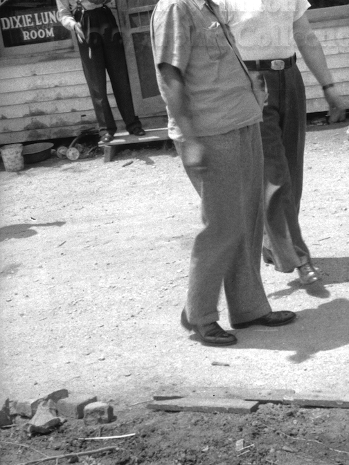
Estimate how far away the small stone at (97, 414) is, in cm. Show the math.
Opposite edges: (82, 418), (115, 418)
True size ≈ 13.8 cm
Size in pixels = 115 − 82 = 33 px
Focal length ≈ 900 px
Depth = focal length × true size / size in pixels = 900 × 13.8 / 33 = 376.4 cm
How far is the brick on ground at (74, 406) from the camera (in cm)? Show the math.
Opposite edges: (57, 401), (96, 401)
True size ≈ 16.8 cm
Size in pixels = 96 − 57 = 39 px
Depth = focal length × true size / size in pixels = 900 × 16.8 / 39 = 387.7 cm
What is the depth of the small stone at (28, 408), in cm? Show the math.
Opposite edges: (11, 404), (41, 401)
True size ≈ 13.4 cm
Size in pixels = √((41 − 11)² + (404 − 401)²) = 30 px
Depth = focal length × true size / size in pixels = 900 × 13.4 / 30 = 402.0 cm
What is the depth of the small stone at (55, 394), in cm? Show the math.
Opposite edges: (45, 399), (68, 390)
True size ≈ 10.8 cm
Size in pixels = √((68 − 45)² + (399 − 390)²) = 25 px
Depth = focal length × true size / size in pixels = 900 × 10.8 / 25 = 388.8 cm
